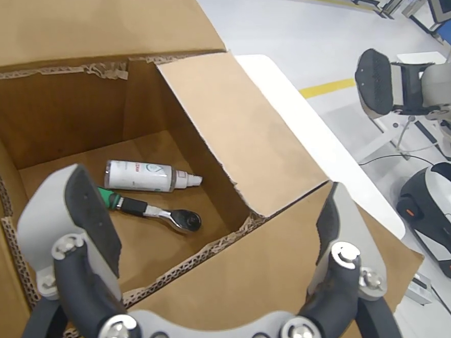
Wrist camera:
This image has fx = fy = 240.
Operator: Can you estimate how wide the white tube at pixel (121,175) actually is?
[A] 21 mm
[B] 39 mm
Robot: B
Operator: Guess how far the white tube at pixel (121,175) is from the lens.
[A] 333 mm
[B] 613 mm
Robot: A
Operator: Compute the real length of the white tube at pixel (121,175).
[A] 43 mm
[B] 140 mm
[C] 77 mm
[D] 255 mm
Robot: B
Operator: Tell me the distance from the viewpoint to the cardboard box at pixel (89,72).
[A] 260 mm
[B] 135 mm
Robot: A
